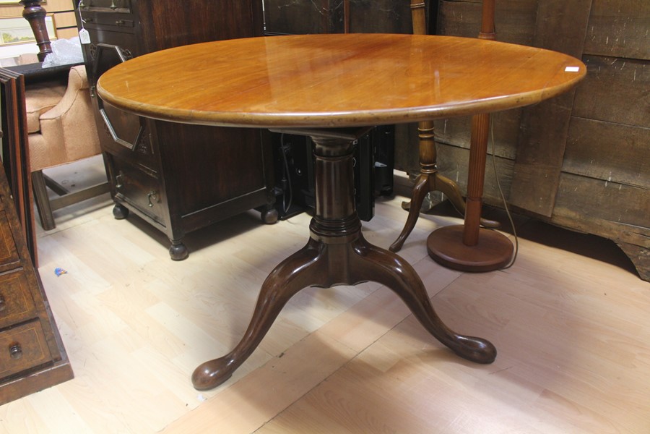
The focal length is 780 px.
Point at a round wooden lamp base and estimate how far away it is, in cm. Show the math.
Position in the image: (469, 255)
Opposite edges: (427, 245), (511, 254)
Size in the image = sqrt((511 - 427)^2 + (254 - 245)^2) = 84 px
Real size ≈ 26.6 cm
Depth = focal length * real size / size in the image = 780 * 26.6 / 84 = 247.0 cm
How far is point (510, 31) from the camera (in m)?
2.38
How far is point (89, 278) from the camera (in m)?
2.45
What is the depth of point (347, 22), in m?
2.66
